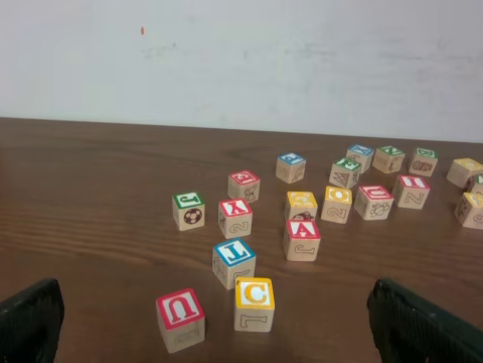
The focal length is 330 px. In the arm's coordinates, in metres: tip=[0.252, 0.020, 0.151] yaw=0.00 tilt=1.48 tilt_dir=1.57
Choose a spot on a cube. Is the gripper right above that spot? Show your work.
Cube: at (232, 255)
Going straight down, the gripper lands: below the picture
Gap right in the picture ≈ 0.022 m
Gap up in the picture ≈ 0.155 m
Picture right, in the arm's axes = (cos(yaw), sin(yaw)) = (cos(0.00), sin(0.00)) = (1.000, 0.000)
Picture up, in the arm's axes = (-sin(yaw), cos(yaw)) = (0.000, 1.000)
Move = gap right × picture right + gap up × picture up = 0.022 × (1.000, 0.000) + 0.155 × (0.000, 1.000) = (0.022, 0.155) m
Goal = tip + move = (0.252, 0.020) + (0.022, 0.155) = (0.274, 0.175) m
Length of the move = √(0.022² + 0.155²) = 0.157 m
Lined up (within 0.02 m)? 0.157 ≥ 0.02, so no
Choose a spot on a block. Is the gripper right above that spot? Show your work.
Block: at (181, 314)
Going straight down, the gripper lands: below the picture
Gap right in the picture ≈ -0.020 m
Gap up in the picture ≈ 0.093 m
Picture right, in the arm's axes = (cos(yaw), sin(yaw)) = (cos(0.00), sin(0.00)) = (1.000, 0.000)
Picture up, in the arm's axes = (-sin(yaw), cos(yaw)) = (0.000, 1.000)
Move = gap right × picture right + gap up × picture up = -0.020 × (1.000, 0.000) + 0.093 × (0.000, 1.000) = (-0.020, 0.093) m
Goal = tip + move = (0.252, 0.020) + (-0.020, 0.093) = (0.232, 0.113) m
Length of the move = √((-0.020)² + 0.093²) = 0.095 m
Lined up (within 0.02 m)? 0.095 ≥ 0.02, so no
